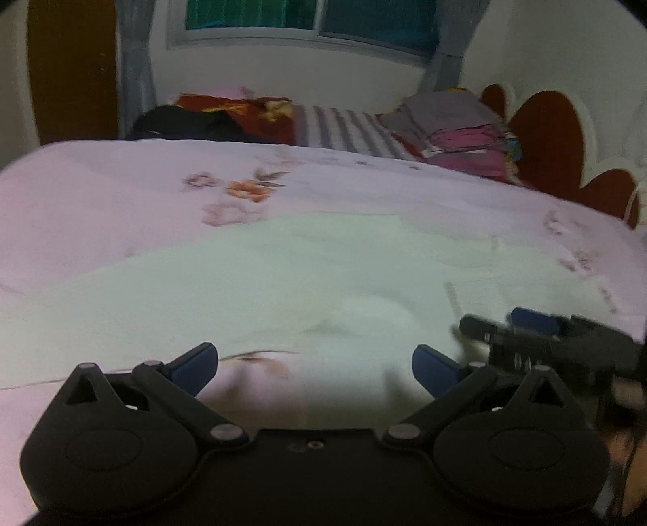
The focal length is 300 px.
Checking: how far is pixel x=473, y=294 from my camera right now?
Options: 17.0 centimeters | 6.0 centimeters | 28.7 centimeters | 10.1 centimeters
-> 28.7 centimeters
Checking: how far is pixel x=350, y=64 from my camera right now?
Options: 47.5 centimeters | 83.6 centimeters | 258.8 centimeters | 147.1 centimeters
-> 147.1 centimeters
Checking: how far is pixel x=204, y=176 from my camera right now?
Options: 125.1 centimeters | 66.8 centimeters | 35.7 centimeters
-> 35.7 centimeters
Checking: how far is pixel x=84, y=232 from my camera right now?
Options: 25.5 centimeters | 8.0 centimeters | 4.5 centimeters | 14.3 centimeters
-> 25.5 centimeters
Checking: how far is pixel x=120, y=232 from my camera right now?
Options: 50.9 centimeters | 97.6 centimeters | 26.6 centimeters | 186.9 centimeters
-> 26.6 centimeters
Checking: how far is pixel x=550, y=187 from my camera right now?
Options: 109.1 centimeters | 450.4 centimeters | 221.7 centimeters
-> 109.1 centimeters
